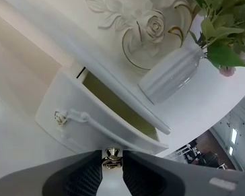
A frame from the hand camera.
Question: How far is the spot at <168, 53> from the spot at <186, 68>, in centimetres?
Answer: 8.1cm

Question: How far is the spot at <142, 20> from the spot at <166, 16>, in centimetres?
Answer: 5.9cm

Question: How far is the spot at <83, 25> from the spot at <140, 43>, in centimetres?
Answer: 12.0cm

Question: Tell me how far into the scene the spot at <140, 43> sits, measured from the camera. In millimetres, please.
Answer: 196mm

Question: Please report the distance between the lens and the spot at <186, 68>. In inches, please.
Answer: 6.1in

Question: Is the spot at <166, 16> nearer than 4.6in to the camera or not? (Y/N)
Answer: N

